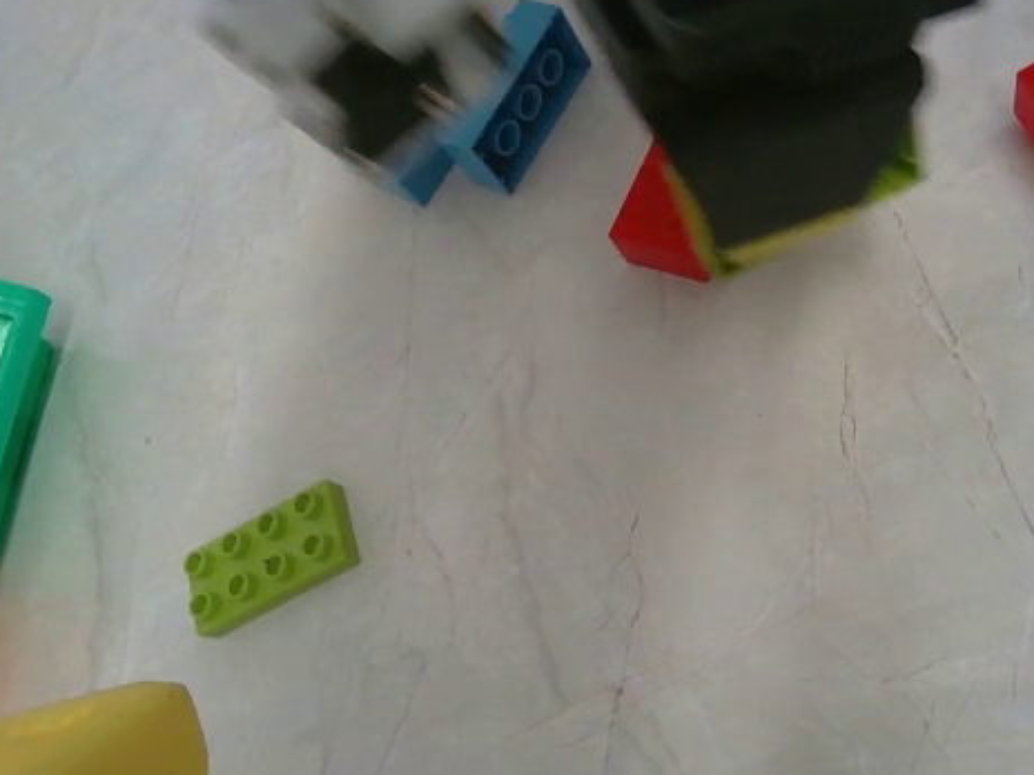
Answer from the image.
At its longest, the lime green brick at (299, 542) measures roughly 66 mm.
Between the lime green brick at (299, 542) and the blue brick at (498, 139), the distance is 161 mm.
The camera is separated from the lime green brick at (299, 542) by 301 mm.
